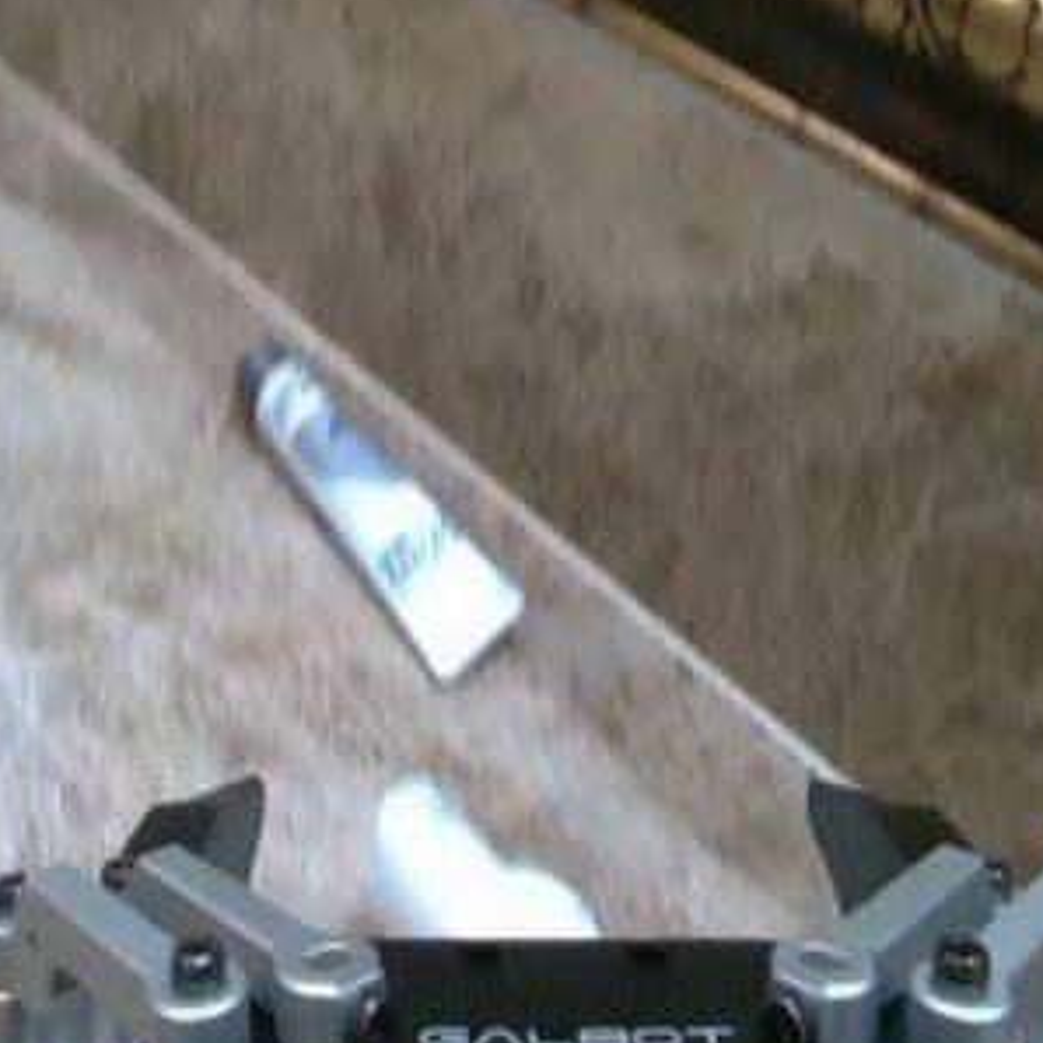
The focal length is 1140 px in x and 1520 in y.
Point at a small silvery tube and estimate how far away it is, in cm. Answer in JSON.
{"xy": [435, 579], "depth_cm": 33.9}
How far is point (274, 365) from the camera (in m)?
0.377
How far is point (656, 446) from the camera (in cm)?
34.8
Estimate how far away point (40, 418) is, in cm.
36.8
